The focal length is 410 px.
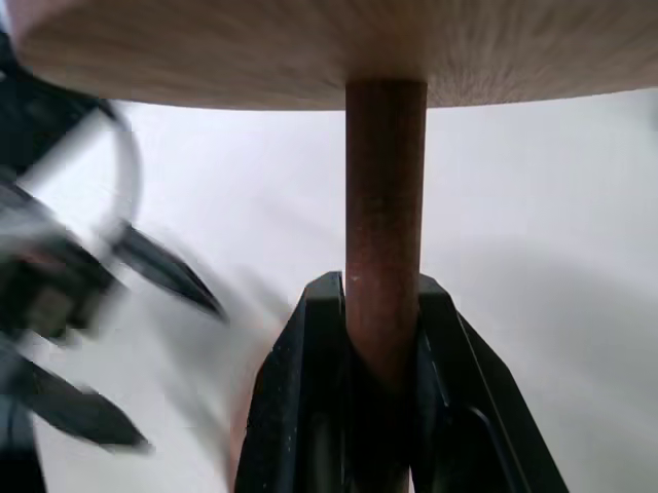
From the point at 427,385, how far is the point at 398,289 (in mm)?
15

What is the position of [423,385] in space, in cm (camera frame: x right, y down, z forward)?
(1.6, 2.2, 6.4)

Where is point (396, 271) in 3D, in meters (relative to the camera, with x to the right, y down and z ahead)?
(0.012, 0.004, 0.065)

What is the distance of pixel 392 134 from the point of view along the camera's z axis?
64mm

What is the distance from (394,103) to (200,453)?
9.84 inches

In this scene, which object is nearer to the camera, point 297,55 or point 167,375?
point 297,55

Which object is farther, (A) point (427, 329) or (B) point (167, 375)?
(B) point (167, 375)

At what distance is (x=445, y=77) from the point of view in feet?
0.21

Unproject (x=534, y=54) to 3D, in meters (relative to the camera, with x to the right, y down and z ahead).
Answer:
(0.029, -0.026, 0.055)

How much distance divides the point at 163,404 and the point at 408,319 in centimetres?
25.3

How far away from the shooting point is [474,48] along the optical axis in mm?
52

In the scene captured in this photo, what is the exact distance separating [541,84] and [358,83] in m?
0.03

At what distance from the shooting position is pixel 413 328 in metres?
0.07

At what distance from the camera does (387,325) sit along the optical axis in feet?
0.21

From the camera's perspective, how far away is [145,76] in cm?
6.1

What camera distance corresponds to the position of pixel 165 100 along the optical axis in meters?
0.07

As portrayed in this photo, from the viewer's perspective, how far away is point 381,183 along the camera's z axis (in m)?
0.06

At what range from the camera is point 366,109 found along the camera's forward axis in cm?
6.4

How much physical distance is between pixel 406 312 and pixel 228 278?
0.24m

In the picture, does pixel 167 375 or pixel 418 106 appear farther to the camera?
pixel 167 375

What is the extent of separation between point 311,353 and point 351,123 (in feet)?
0.12
